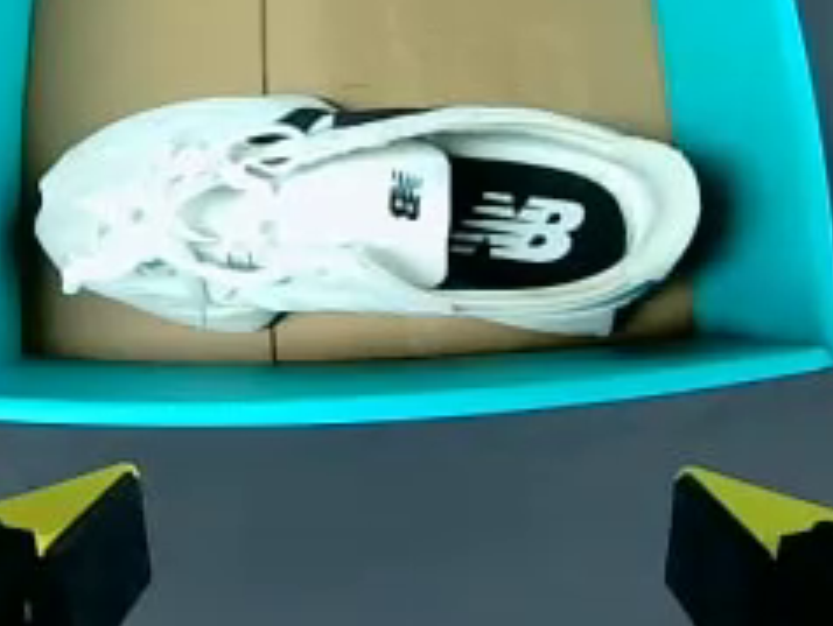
Looking at the shoe, how wide is it? In cm, please.
7.3cm.
If I'm looking through this camera, how far away is the shoe? In cm, please.
28.2cm.
